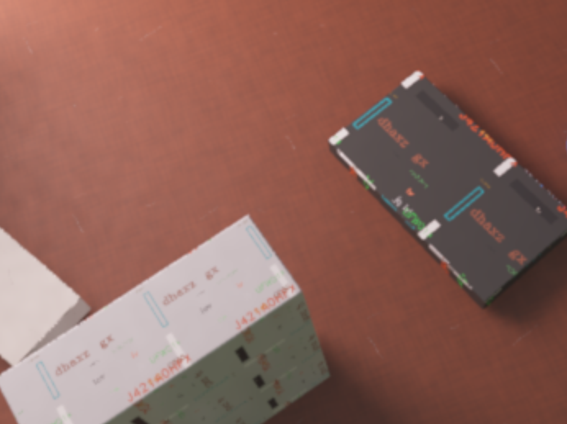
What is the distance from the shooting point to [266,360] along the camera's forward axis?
23.15 inches

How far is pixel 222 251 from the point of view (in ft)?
1.772

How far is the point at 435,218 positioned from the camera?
726 millimetres

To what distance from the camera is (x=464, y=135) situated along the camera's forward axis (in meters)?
0.751

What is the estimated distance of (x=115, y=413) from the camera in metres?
0.511

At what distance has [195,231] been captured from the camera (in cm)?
77.0

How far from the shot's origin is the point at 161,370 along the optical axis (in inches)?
20.36

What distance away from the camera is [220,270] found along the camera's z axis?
1.757ft
